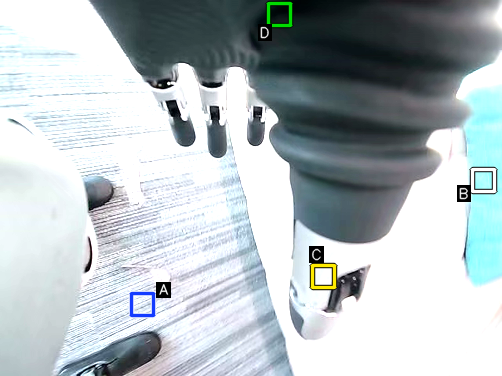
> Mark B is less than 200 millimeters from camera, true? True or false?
False.
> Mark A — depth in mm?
534
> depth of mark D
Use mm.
49
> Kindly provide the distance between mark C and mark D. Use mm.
70
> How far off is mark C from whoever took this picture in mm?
75
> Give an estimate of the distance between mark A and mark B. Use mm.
704
